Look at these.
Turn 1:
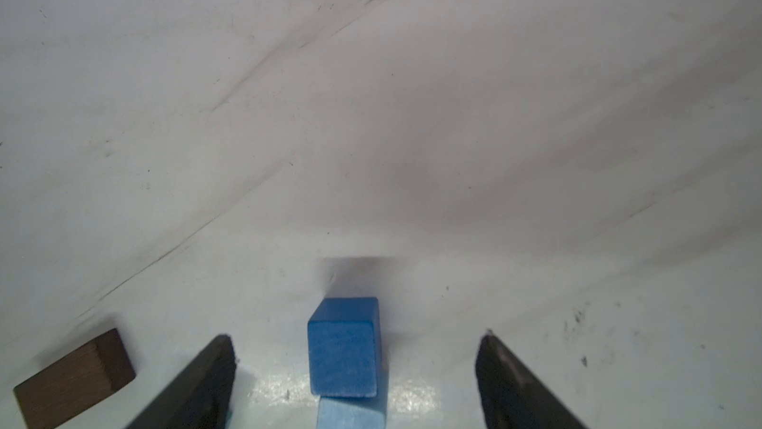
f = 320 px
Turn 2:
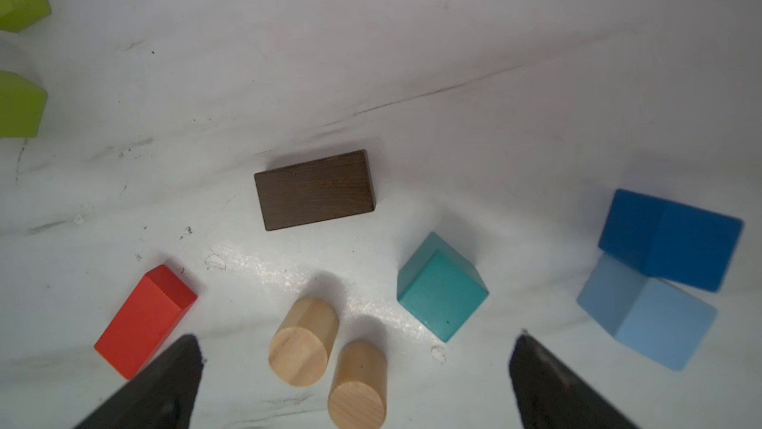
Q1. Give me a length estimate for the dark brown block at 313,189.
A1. about 2.4 in

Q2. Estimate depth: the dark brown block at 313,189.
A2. about 6.5 in

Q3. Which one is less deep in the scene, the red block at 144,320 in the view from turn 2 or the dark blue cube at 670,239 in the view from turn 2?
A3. the dark blue cube

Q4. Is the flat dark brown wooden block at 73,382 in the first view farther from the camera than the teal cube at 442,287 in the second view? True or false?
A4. true

